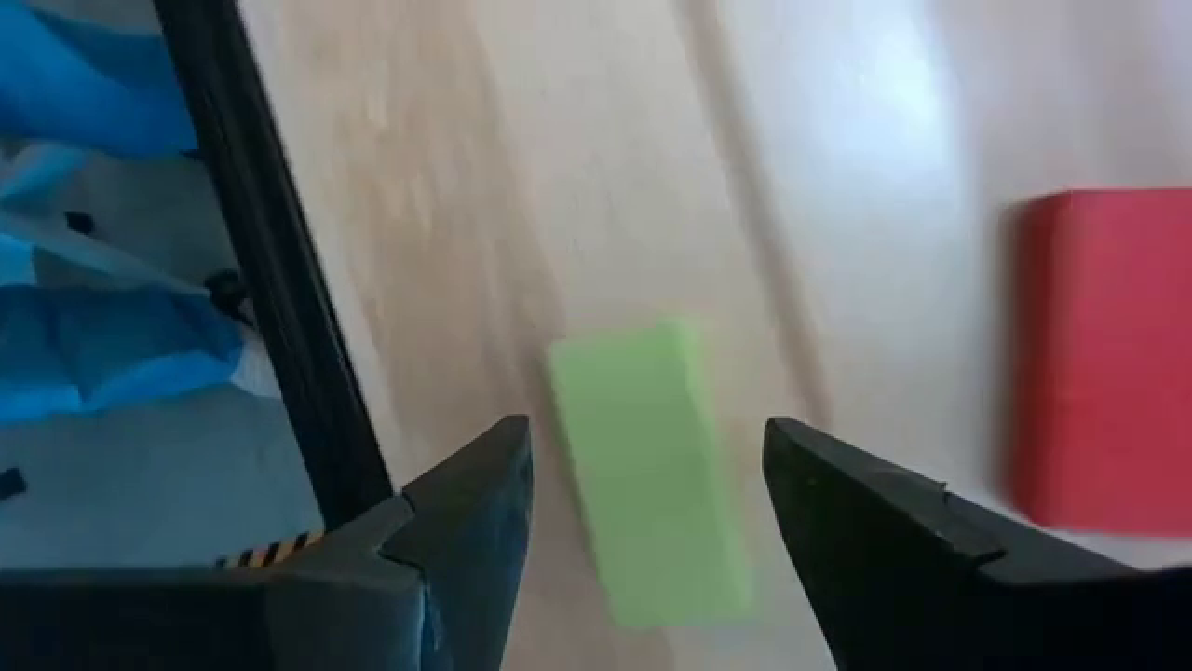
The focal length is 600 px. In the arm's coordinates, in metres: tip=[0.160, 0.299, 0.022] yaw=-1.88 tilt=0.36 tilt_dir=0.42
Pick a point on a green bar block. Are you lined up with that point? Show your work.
Green bar block: pixel (649, 472)
Spot straight below the gripper: (673, 424)
Error right in the picture ≈ -0.005 m
Error up in the picture ≈ -0.010 m
Picture right, in the arm's axes = (cos(yaw), sin(yaw)) = (cos(-1.88), sin(-1.88)) = (-0.304, -0.953)
Picture up, in the arm's axes = (-sin(yaw), cos(yaw)) = (0.953, -0.304)
Move = error right · picture right + error up · picture up = -0.005 · (-0.304, -0.953) + (-0.010) · (0.953, -0.304) = (-0.008, 0.008) m
Goal = tip + move = (0.160, 0.299) + (-0.008, 0.008) = (0.152, 0.307) m
Length of the move = √((-0.008)² + 0.008²) = 0.011 m
Lined up (within 0.02 m)? 0.011 < 0.02, so yes
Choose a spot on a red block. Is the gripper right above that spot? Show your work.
Red block: pixel (1099, 358)
Spot straight below the gripper: (673, 424)
Error right in the picture ≈ 0.078 m
Error up in the picture ≈ 0.015 m
Picture right, in the arm's axes = (cos(yaw), sin(yaw)) = (cos(-1.88), sin(-1.88)) = (-0.304, -0.953)
Picture up, in the arm's axes = (-sin(yaw), cos(yaw)) = (0.953, -0.304)
Move = error right · picture right + error up · picture up = 0.078 · (-0.304, -0.953) + 0.015 · (0.953, -0.304) = (-0.009, -0.079) m
Goal = tip + move = (0.160, 0.299) + (-0.009, -0.079) = (0.151, 0.220) m
Length of the move = √((-0.009)² + (-0.079)²) = 0.080 m
Lined up (within 0.02 m)? 0.080 ≥ 0.02, so no
